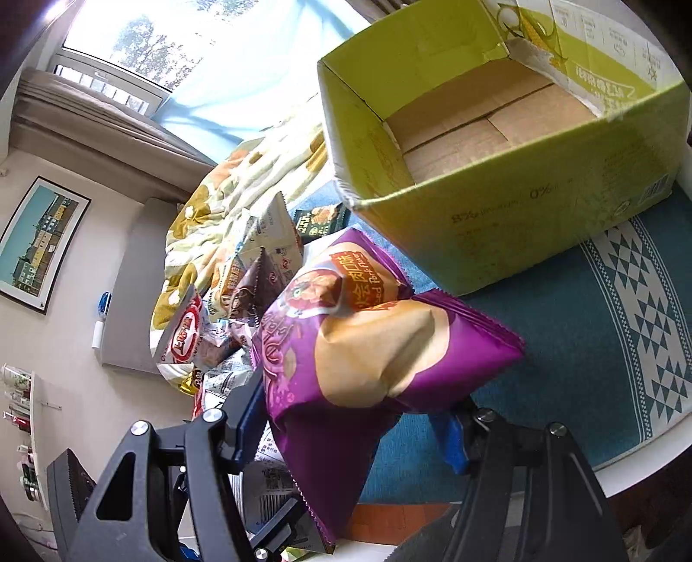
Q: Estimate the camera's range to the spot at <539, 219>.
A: Maybe 10.1 centimetres.
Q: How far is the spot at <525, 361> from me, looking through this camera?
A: Depth: 14.3 centimetres.
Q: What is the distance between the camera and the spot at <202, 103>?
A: 100.2 centimetres from the camera.
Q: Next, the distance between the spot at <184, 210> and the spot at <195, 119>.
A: About 56.5 centimetres.
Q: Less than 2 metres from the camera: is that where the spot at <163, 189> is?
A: Yes
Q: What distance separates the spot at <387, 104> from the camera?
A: It's roughly 26.7 centimetres from the lens.
